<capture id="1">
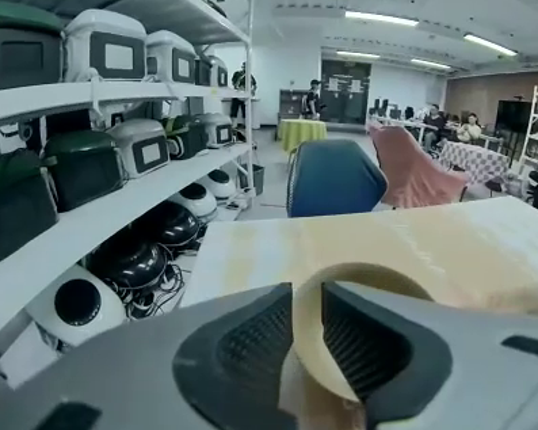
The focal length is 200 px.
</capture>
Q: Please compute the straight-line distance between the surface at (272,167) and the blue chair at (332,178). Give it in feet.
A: about 7.3 feet
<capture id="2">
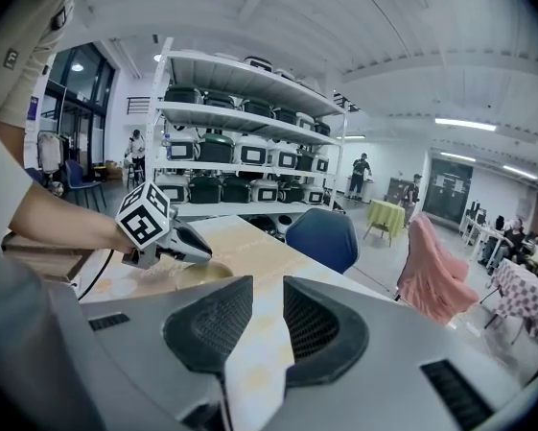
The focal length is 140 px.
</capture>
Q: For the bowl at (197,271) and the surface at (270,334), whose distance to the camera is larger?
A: the bowl at (197,271)
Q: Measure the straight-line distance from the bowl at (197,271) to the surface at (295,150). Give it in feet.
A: about 4.7 feet
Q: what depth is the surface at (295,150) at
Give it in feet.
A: about 4.6 feet
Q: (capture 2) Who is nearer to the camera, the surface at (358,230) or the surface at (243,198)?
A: the surface at (243,198)
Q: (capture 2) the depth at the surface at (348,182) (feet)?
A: about 15.9 feet
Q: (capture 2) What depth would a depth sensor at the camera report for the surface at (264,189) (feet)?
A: about 5.1 feet
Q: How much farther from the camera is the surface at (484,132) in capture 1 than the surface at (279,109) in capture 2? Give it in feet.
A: 5.9 feet
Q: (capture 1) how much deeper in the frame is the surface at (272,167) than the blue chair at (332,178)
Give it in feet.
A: about 7.1 feet
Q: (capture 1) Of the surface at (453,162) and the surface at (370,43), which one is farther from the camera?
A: the surface at (370,43)
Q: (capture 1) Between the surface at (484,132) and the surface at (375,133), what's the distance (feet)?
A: about 16.1 feet
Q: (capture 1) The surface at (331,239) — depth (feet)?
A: about 1.0 feet
